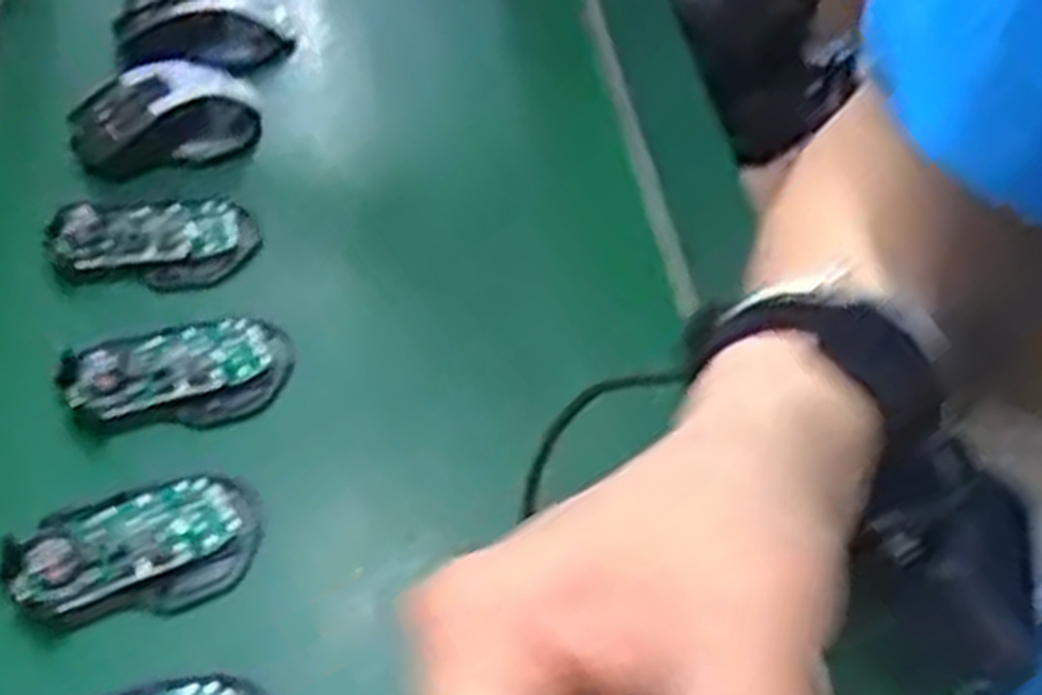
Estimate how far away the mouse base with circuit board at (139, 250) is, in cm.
74.0
